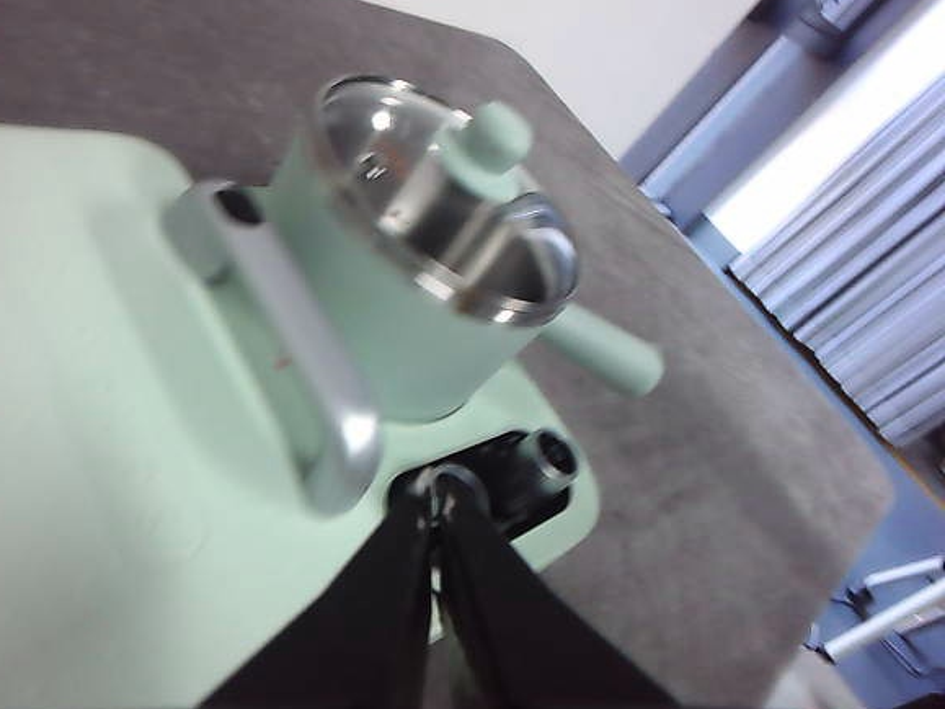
To line the gripper up with the steamer @ (392,329), it needs to move 0.02 meters to the left.
Seen from the camera, the steamer @ (392,329) lies at a depth of 0.32 meters.
